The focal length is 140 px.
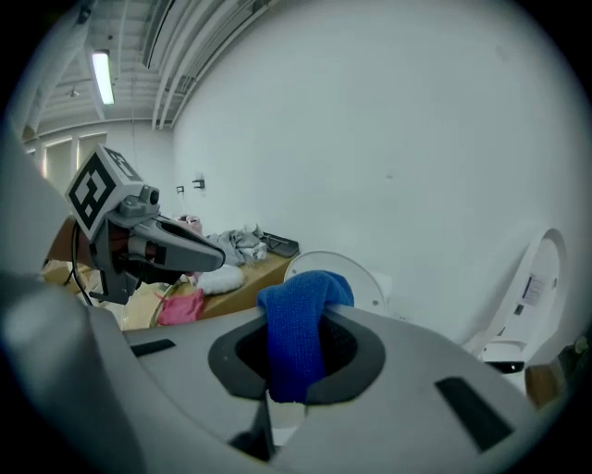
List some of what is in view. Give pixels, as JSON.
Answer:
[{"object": "blue cloth", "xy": [296, 337]}]

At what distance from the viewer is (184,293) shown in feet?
1.38

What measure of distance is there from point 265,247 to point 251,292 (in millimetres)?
281

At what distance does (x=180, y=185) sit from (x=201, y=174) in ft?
4.19

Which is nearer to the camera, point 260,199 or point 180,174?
point 260,199

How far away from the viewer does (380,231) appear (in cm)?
51.7

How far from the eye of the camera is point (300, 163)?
65.7 cm

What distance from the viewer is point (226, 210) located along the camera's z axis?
1191mm

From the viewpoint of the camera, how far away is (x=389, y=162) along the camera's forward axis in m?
0.43

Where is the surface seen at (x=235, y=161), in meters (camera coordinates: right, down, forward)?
(-0.480, -0.556, 0.962)

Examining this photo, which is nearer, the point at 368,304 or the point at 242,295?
the point at 368,304

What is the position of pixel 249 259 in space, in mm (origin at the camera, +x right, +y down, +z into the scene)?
(-249, 136, 693)

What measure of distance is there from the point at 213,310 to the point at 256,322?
18.24 inches

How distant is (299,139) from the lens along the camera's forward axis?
624mm

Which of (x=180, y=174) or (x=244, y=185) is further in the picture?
(x=180, y=174)

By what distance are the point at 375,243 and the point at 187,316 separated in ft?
2.40

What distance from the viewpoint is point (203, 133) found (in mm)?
1218

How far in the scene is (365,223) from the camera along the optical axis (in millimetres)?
546
